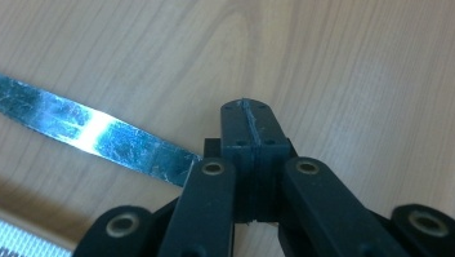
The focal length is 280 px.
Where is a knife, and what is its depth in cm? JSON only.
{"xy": [62, 119], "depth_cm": 11.2}
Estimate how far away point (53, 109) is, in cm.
11.2
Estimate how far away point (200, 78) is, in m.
0.121
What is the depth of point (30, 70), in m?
0.117
